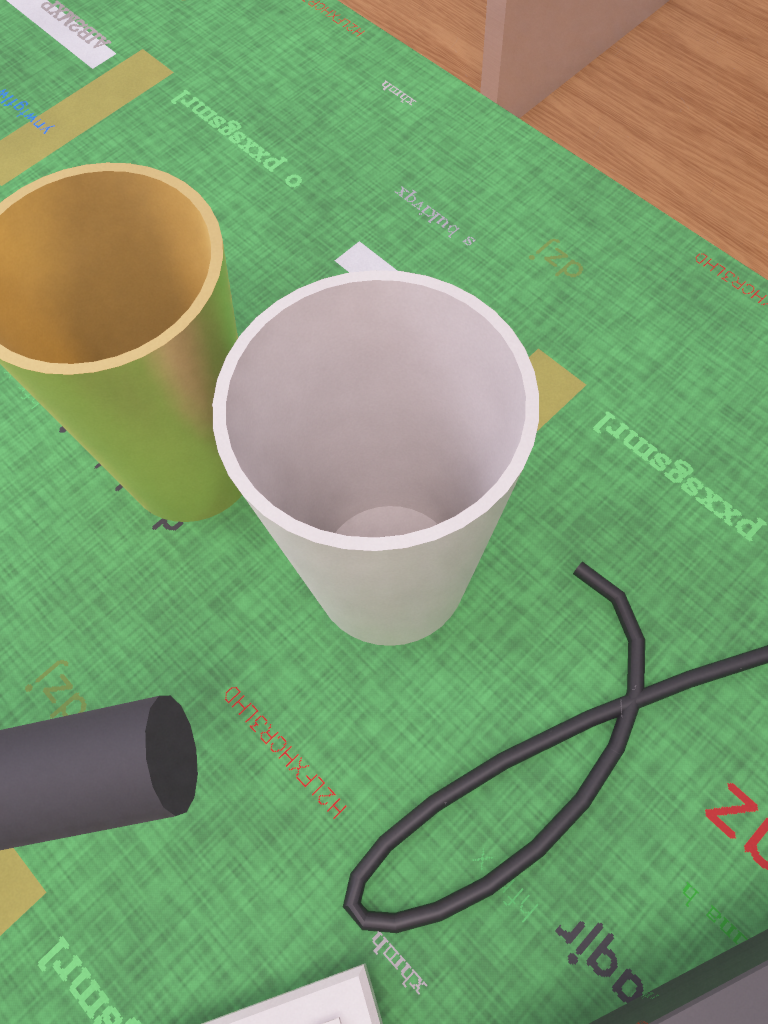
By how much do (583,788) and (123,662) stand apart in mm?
151

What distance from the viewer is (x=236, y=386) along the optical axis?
20.4cm

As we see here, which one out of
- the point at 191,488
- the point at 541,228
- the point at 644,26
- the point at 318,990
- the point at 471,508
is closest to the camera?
the point at 471,508

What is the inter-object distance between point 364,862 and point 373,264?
0.225 m

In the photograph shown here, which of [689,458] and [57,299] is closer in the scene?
[57,299]

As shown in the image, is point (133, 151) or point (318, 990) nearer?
point (318, 990)

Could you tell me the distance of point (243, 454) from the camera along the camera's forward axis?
20.7 centimetres

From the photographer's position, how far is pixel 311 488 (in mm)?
267

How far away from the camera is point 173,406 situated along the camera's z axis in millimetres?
232

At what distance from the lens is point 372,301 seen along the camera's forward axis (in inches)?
8.53

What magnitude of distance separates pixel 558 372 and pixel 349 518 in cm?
9.9

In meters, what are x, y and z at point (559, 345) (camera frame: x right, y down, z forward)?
(0.067, -0.064, 0.332)

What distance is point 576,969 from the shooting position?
24.4 cm

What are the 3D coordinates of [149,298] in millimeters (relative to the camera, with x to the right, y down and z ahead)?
(-73, -67, 272)

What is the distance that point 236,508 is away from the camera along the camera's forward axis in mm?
308

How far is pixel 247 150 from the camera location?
0.381 metres

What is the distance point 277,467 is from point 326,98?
0.764 ft

